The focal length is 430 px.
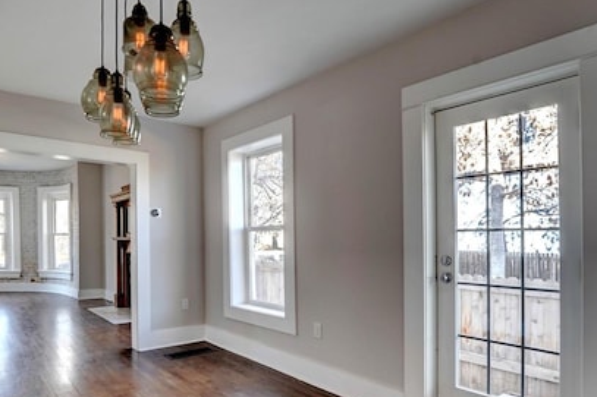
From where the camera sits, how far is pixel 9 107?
345 centimetres

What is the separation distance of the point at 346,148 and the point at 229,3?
1.30 meters

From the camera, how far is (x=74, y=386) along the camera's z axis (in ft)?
9.79

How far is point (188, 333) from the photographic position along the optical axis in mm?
4460

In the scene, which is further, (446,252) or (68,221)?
(68,221)

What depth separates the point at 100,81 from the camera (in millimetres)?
1942

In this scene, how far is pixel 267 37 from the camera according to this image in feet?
9.26

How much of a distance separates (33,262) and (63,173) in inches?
81.1

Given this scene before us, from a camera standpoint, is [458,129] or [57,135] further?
[57,135]

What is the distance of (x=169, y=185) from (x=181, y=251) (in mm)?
730

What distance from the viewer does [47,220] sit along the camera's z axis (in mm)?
8383

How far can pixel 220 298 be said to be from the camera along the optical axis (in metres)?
4.42

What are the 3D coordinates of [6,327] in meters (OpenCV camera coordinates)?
(-3.75, 1.65, 4.89)

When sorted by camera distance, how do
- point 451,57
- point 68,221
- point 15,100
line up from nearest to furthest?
point 451,57 < point 15,100 < point 68,221

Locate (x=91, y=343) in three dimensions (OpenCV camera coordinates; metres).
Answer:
(-2.26, 1.58, 4.27)

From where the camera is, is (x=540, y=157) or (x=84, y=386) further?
(x=84, y=386)

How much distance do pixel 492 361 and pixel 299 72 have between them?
235 cm

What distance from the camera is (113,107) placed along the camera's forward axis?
188cm

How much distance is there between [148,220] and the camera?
14.1 ft

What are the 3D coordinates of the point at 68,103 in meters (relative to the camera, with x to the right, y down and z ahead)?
(-2.14, -0.88, 3.79)

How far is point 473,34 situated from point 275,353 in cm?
276

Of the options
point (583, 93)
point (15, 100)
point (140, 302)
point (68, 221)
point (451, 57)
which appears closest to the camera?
point (583, 93)

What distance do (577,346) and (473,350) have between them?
1.73 ft
